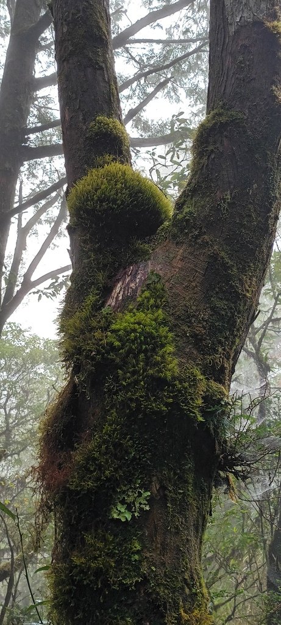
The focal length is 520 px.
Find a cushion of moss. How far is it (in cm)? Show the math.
Location: (119, 201)
Endpoints: (70, 193), (171, 210)
Apparent size = √((171 - 70)² + (210 - 193)²) = 102 px
Actual size ≈ 31.0 cm
Depth = focal length · actual size / apparent size = 520 · 31.0 / 102 = 158.0 cm
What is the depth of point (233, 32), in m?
1.60
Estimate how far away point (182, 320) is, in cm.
131.3
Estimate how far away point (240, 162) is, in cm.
148.3
